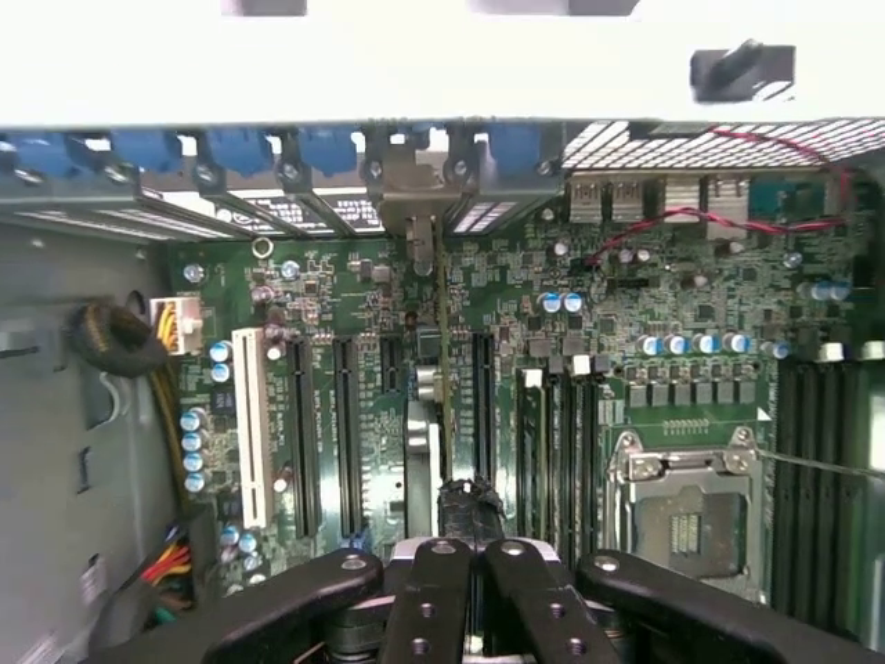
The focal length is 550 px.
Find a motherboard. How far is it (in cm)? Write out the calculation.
Location: (603, 388)
Edge pixels: (181, 384), (776, 390)
Size in pixels = √((776 - 181)² + (390 - 384)²) = 595 px
Actual size ≈ 27.4 cm
Distance = focal length · actual size / size in pixels = 550 · 27.4 / 595 = 25.3 cm
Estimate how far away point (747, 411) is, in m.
0.255
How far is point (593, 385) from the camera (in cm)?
24.4
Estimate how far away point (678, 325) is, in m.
0.250
